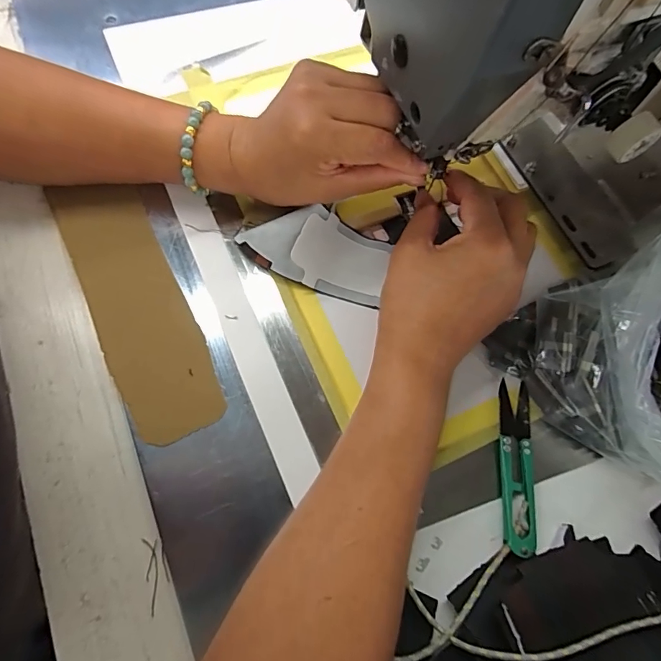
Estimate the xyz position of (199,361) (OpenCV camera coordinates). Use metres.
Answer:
(-0.087, 0.021, 0.283)

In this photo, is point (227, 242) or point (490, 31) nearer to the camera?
point (490, 31)

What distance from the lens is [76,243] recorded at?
30.9 centimetres

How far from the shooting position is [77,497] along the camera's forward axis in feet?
0.847

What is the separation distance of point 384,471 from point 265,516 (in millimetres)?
88

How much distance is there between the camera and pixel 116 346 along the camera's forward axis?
28.4 cm

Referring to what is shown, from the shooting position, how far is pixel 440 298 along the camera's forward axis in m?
0.238

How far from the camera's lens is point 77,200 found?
317mm

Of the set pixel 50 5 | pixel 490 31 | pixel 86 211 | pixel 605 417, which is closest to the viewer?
pixel 490 31

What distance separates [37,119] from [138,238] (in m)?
0.091

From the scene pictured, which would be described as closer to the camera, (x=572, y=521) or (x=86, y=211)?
(x=572, y=521)

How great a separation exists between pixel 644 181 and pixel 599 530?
9.75 inches

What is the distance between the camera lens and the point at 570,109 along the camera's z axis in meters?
0.204

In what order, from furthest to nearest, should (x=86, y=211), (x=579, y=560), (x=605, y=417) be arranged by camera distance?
(x=86, y=211), (x=605, y=417), (x=579, y=560)

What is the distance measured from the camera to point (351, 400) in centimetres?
27.7

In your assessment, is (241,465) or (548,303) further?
(548,303)

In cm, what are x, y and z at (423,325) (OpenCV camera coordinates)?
(5.2, -0.3, 23.9)

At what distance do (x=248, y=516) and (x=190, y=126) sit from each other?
0.250 m

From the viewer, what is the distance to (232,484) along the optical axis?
26.0 cm

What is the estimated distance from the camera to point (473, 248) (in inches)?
9.19

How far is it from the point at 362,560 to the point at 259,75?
0.379 metres

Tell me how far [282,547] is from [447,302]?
6.05 inches

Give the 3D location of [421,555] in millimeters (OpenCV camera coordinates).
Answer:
(54, 134, 252)
